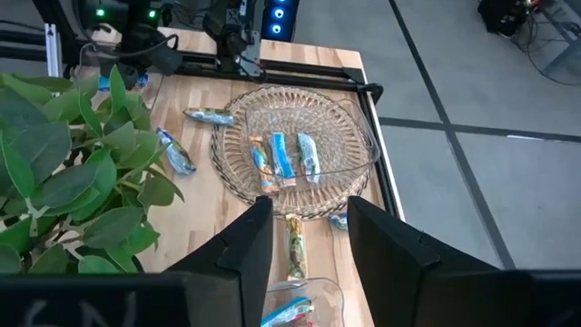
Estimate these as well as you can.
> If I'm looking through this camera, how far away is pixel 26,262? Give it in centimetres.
around 15.2 cm
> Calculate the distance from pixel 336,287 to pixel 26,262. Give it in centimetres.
around 48.2 cm
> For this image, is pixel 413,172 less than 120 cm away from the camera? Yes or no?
no
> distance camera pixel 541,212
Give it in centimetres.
around 187.3 cm
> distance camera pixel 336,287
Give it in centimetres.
around 54.1 cm
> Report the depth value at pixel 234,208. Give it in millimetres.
around 589 mm
